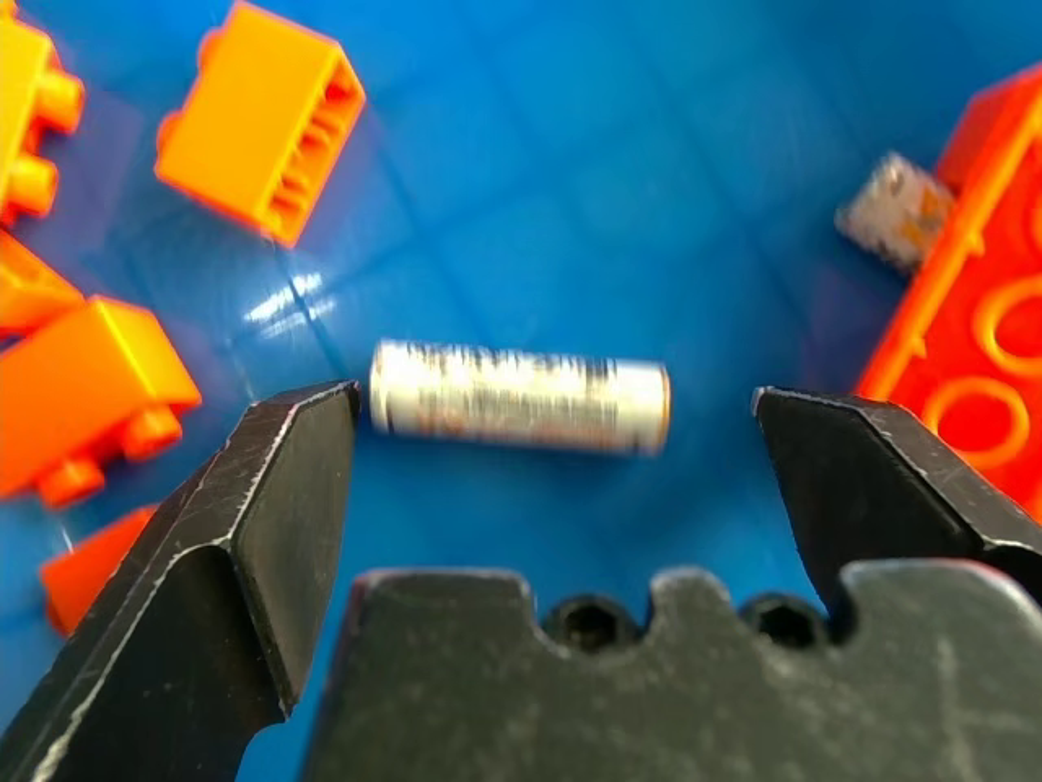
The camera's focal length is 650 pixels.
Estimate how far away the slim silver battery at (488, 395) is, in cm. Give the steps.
Physical span ≈ 4.6 cm
Endpoints: (369, 385), (669, 411)
Apparent span = √((669 − 369)² + (411 − 385)²) = 301 px
Depth = focal length × physical span / apparent span = 650 × 4.6 / 301 = 9.9 cm
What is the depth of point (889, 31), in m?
0.110
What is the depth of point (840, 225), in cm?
10.6
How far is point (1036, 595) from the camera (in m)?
0.060
